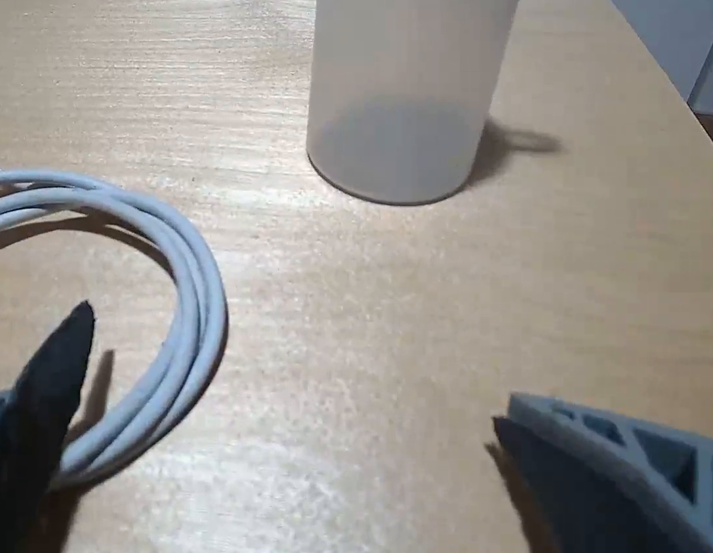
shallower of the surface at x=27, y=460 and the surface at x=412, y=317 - The surface at x=27, y=460
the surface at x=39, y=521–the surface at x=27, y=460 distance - 2.8 cm
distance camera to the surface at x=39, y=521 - 11.0 cm
